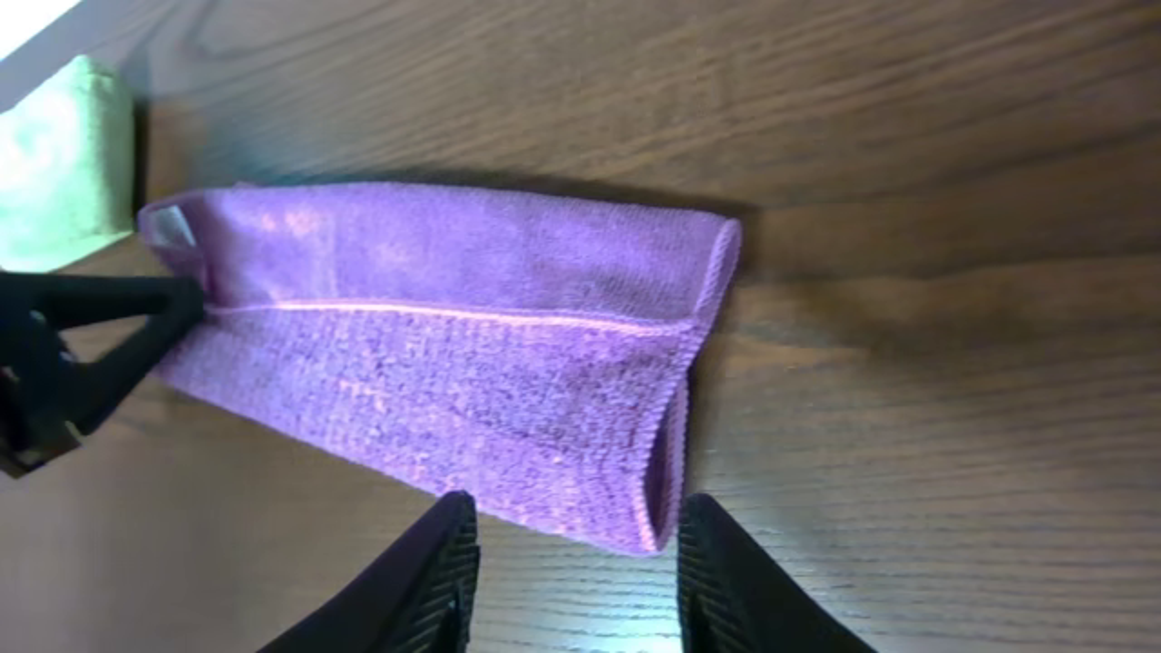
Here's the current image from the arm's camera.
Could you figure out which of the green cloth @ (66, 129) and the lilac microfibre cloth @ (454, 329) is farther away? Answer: The green cloth
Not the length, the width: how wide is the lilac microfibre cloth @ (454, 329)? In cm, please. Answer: About 11.5 cm
